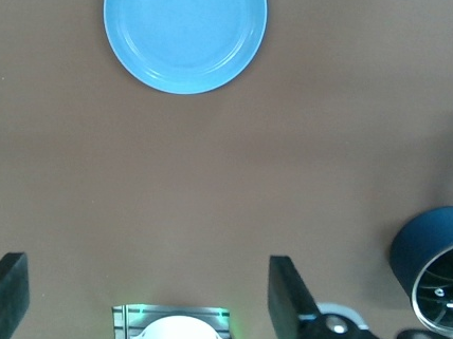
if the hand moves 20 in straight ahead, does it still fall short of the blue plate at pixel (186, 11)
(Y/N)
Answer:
N.
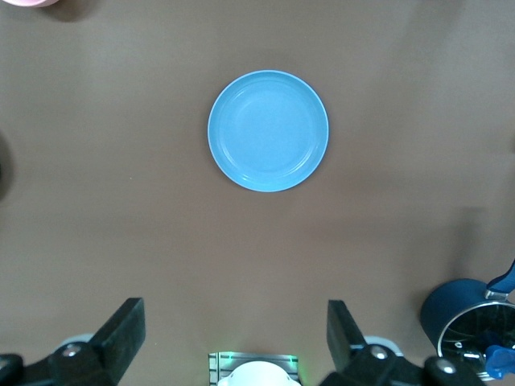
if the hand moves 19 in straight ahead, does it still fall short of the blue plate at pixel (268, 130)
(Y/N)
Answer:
N.
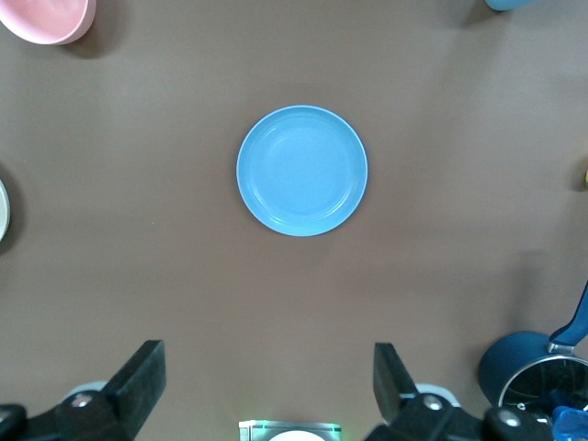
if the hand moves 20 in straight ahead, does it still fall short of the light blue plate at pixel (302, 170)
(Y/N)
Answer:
N.
